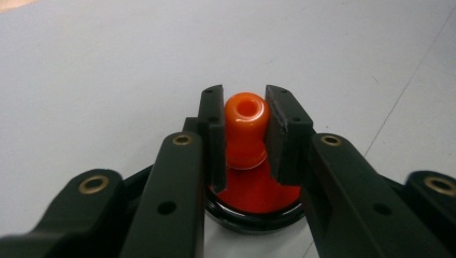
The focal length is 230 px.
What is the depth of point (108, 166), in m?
0.121
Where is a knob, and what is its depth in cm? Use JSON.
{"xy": [245, 126], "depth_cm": 9.3}
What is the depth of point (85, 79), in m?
0.157
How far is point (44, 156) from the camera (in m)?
0.123
